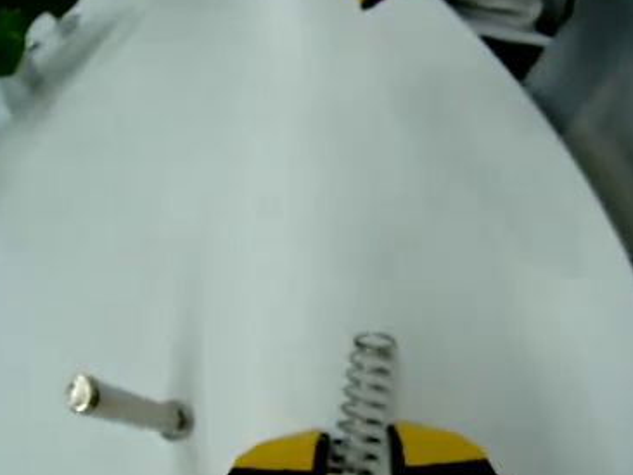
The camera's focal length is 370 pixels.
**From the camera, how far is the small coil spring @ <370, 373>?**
13 cm

